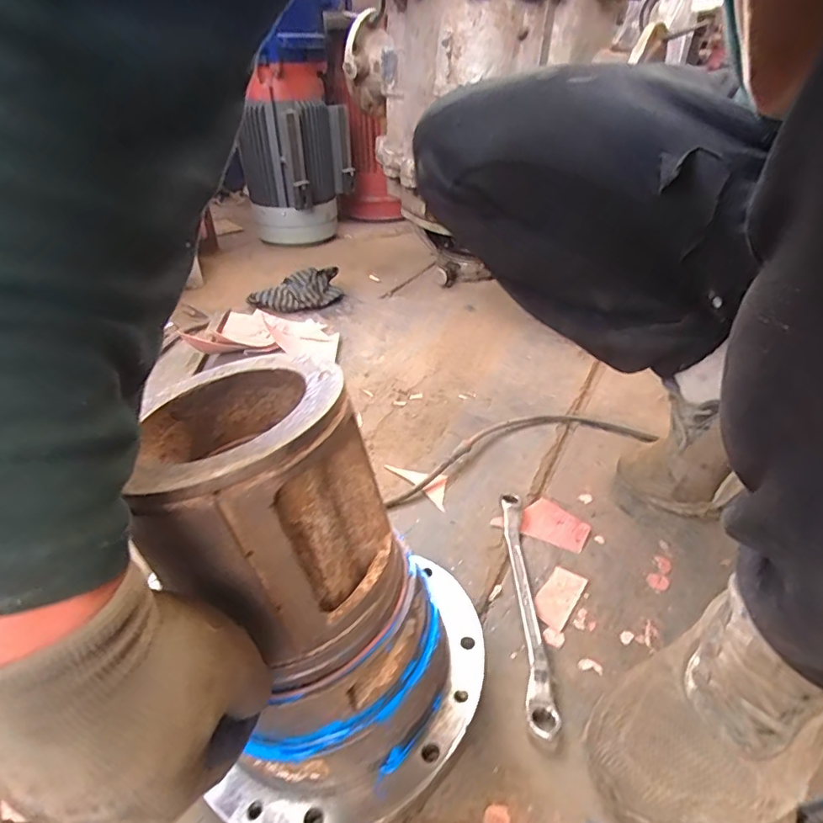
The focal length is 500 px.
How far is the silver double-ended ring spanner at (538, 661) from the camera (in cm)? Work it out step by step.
Opposite edges: (503, 495), (549, 748)
Real size: about 25.5 cm
Size in the image = sqrt((549 - 503)^2 + (748 - 495)^2) = 257 px
Depth = focal length * real size / size in the image = 500 * 25.5 / 257 = 49.6 cm
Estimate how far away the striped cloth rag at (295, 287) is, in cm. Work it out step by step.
Opposite edges: (248, 304), (336, 285)
Real size: about 20.2 cm
Size in the image = sqrt((336 - 248)^2 + (304 - 285)^2) = 90 px
Depth = focal length * real size / size in the image = 500 * 20.2 / 90 = 112.2 cm
